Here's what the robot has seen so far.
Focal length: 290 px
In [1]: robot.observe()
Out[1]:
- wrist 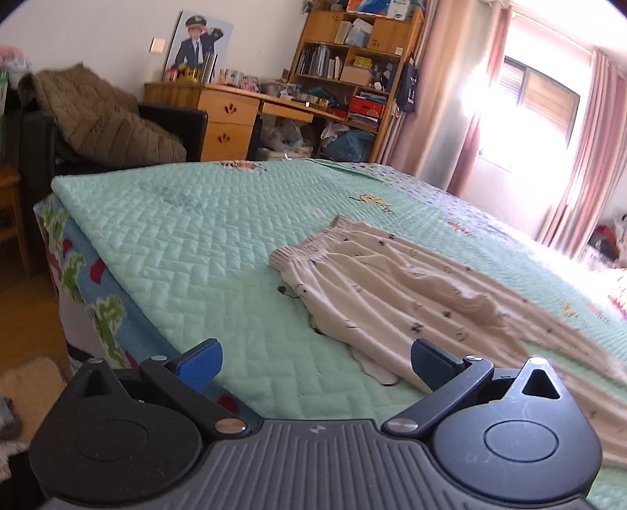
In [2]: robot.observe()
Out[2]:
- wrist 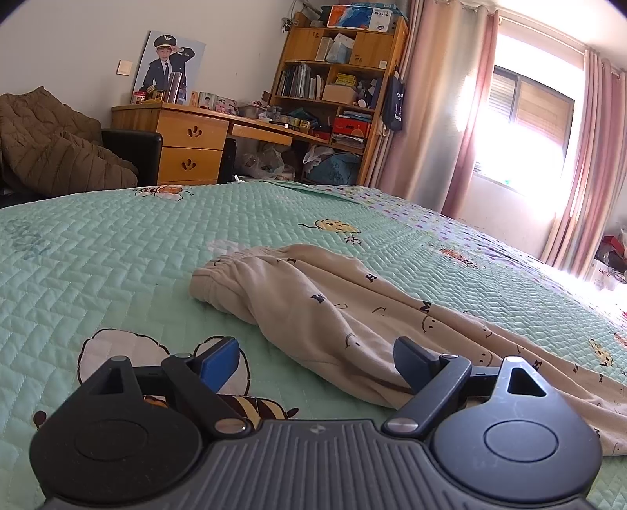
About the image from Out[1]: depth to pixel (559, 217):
71.4 inches.
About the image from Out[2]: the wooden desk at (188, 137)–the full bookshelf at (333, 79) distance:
57.3 inches.
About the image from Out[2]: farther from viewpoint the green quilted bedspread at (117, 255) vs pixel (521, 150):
Pixel (521, 150).
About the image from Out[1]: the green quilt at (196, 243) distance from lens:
11.1 inches.
